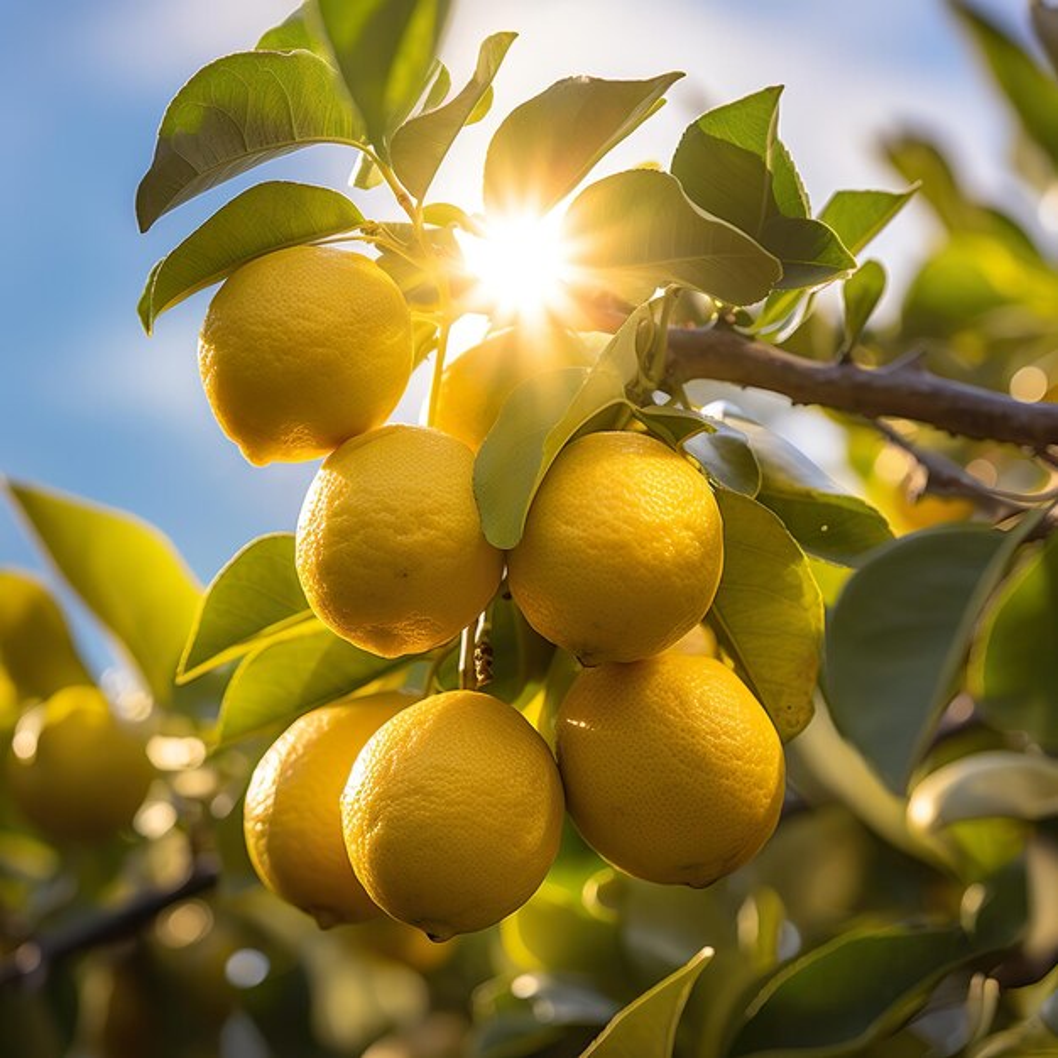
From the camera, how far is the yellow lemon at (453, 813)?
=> Close to 58.1cm.
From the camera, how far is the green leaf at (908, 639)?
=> Close to 60.0cm.
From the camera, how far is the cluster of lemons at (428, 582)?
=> Close to 58.4cm.
